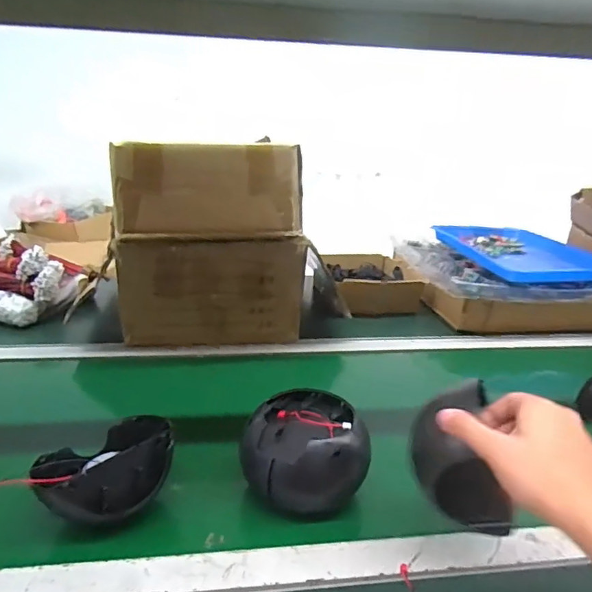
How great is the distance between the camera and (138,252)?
749 millimetres

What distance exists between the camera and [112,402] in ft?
3.007

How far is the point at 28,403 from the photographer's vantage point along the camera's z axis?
87.3 centimetres

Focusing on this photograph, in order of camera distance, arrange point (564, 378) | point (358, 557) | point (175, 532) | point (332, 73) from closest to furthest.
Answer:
point (358, 557), point (175, 532), point (564, 378), point (332, 73)

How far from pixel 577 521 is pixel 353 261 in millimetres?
913

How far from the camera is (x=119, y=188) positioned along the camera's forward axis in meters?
0.735

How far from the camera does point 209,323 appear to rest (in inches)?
32.50

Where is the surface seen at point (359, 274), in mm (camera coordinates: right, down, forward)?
(137, -46, 1113)

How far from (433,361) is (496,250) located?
287 millimetres

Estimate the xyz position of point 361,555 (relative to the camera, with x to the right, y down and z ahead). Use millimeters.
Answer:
(59, 233, 442)

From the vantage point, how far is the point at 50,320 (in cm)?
90.2

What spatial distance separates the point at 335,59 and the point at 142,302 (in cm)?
113.6

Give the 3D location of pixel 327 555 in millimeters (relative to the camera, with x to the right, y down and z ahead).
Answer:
(28, 232, 440)

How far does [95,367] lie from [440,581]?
65.4 cm

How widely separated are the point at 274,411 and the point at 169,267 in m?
0.334

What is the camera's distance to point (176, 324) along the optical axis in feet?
2.647

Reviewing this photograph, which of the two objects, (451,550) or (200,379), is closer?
(451,550)

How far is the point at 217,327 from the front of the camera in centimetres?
83.0

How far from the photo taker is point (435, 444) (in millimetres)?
398

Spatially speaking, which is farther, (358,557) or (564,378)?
(564,378)

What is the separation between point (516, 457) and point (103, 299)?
921mm

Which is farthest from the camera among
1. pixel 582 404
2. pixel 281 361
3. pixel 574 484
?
pixel 281 361

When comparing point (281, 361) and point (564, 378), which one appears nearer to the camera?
point (281, 361)
